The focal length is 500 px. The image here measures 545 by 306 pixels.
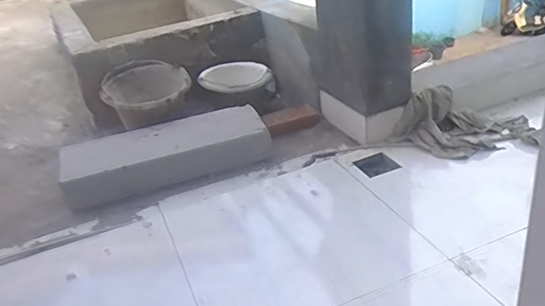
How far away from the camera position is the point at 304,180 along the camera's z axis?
1.338 metres

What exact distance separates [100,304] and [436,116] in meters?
0.993

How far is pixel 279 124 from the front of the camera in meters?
1.622

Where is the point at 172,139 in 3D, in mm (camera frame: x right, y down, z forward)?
(-295, -40, 1466)

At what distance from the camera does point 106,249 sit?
1.184m

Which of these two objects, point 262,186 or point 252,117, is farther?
point 252,117

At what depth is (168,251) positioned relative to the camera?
45.56 inches

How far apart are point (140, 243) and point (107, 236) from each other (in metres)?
0.109

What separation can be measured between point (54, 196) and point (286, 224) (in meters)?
0.733

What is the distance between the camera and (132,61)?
175.6 cm

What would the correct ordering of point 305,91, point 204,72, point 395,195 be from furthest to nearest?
point 204,72, point 305,91, point 395,195

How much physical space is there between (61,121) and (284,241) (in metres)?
1.275

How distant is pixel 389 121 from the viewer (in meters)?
1.440

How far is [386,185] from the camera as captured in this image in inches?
50.55

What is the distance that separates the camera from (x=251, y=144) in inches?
57.41

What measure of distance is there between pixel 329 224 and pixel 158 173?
1.713 feet

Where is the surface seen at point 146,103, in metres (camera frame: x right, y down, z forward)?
(-0.395, -0.156, 1.567)

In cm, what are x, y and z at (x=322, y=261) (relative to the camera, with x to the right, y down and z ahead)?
(11.1, 23.8, 110.0)

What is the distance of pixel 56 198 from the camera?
1.451 meters

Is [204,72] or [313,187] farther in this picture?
[204,72]

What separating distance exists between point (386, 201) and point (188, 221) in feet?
1.620

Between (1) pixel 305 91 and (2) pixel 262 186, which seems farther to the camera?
(1) pixel 305 91

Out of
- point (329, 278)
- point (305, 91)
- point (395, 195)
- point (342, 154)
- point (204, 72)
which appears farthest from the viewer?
point (204, 72)
